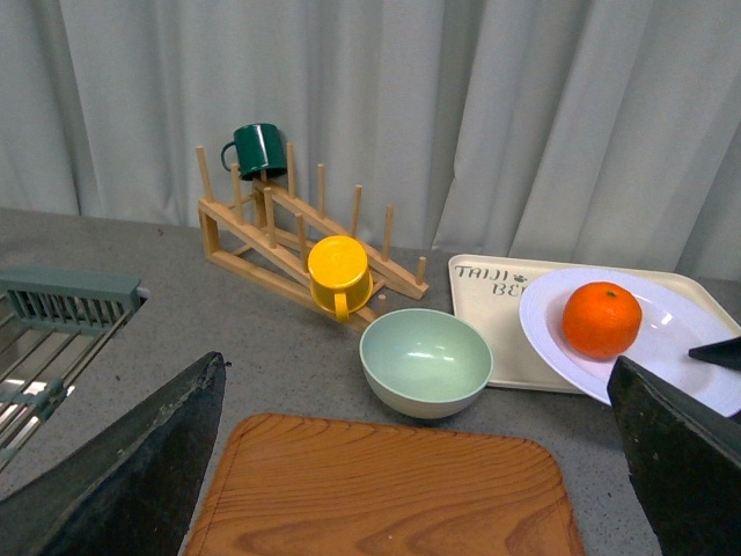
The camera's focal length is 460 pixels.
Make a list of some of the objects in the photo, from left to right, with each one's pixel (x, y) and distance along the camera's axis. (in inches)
- gray dish rack: [53, 322], 25.3 in
- wooden mug rack: [250, 218], 28.8 in
- dark green mug: [258, 146], 26.5 in
- brown wooden cutting board: [281, 485], 15.3 in
- yellow mug: [338, 266], 20.1 in
- light green bowl: [426, 364], 20.6 in
- beige tray: [486, 292], 26.4 in
- orange fruit: [601, 320], 19.2 in

